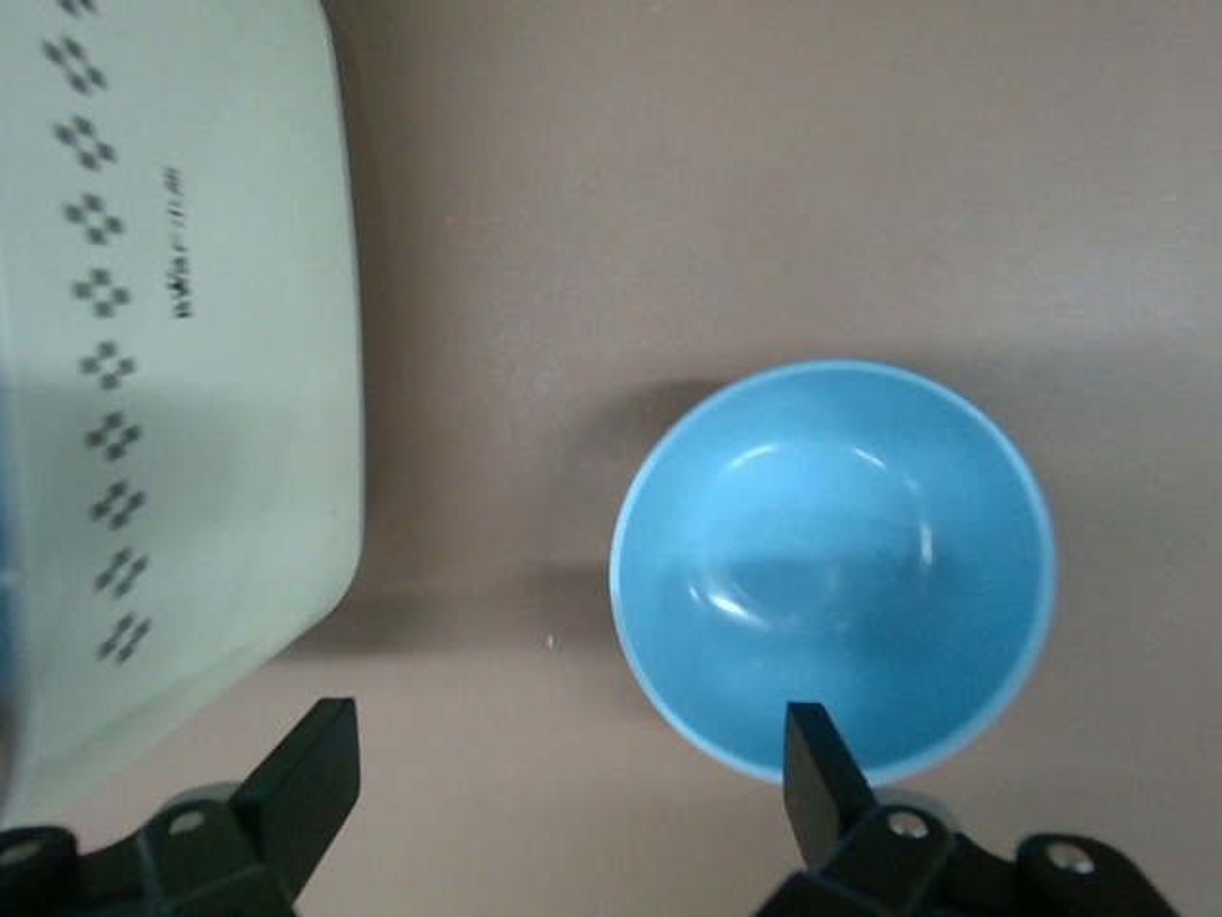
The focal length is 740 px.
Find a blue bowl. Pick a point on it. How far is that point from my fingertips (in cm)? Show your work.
Where the fingertips would meet: pixel (570, 746), depth ≈ 16.4 cm
Blue bowl: pixel (833, 535), depth ≈ 26.7 cm
Forward = object depth − fingertip depth = 26.7 − 16.4 = 10.3 cm
Right of the fingertips ≈ 8.8 cm
Down from the fingertips ≈ -3.7 cm
Total distance = √(forward² + right² + down²) = √(10.3² + 8.8² + (-3.7)²) = 14.0 cm
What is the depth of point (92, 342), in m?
0.13
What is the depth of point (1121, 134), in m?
0.26
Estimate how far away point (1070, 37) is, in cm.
25.6
